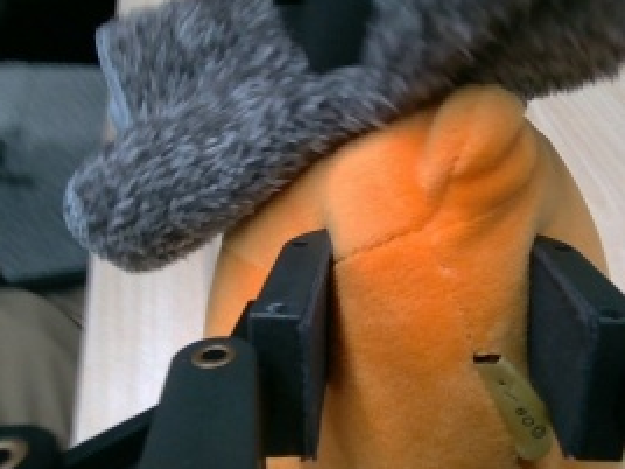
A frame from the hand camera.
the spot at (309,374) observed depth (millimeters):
70
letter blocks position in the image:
not in view
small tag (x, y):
(514,411)
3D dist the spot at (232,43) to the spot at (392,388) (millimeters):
79
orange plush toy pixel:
(427,199)
